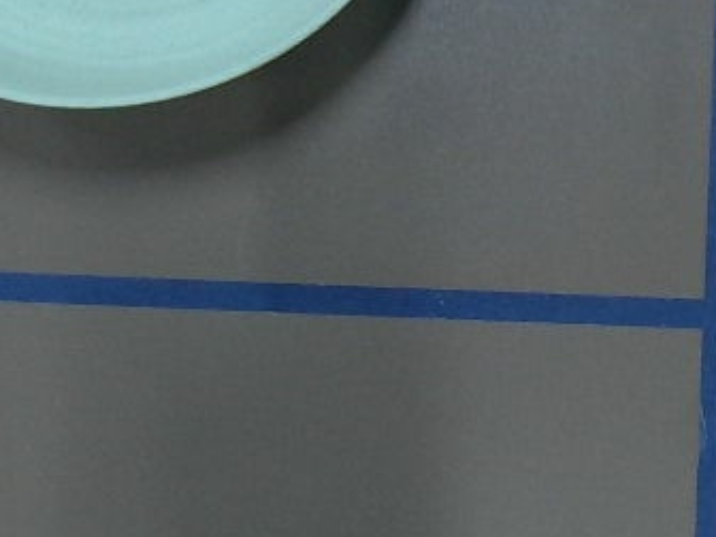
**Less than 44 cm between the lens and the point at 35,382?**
Yes.

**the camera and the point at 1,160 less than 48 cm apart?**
Yes.

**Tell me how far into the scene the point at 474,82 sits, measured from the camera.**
33.0 cm.

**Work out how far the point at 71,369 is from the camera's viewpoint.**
34.2 cm.

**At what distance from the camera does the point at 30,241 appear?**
34.6 cm.

